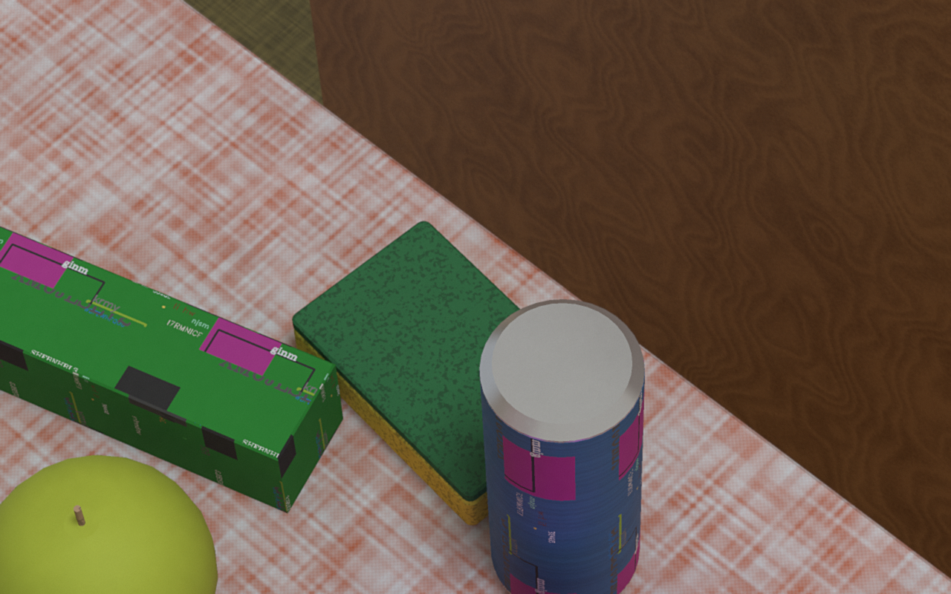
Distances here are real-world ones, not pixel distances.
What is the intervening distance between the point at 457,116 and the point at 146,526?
0.483 meters

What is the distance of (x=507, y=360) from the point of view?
958 millimetres

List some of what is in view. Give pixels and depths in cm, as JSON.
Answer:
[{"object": "can", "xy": [563, 448], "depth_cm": 95.0}]

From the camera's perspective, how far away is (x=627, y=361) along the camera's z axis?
3.137 ft

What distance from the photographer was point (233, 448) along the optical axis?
1.058 meters

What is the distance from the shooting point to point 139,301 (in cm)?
108.4

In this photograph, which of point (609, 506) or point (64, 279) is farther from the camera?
point (64, 279)

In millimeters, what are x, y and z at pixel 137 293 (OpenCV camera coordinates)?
(-123, -1, 1086)

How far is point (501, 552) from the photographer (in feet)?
3.404

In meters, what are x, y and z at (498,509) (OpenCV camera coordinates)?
(0.008, 0.072, 1.012)

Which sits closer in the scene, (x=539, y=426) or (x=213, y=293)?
(x=539, y=426)

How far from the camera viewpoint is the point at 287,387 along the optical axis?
41.86 inches

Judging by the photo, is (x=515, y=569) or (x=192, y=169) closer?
(x=515, y=569)

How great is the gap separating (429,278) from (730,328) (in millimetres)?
313

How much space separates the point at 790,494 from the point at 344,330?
173mm

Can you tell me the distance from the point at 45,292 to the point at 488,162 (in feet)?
1.329

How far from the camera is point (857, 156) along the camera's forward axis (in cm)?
119.9

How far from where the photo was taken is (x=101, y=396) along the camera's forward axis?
1074mm
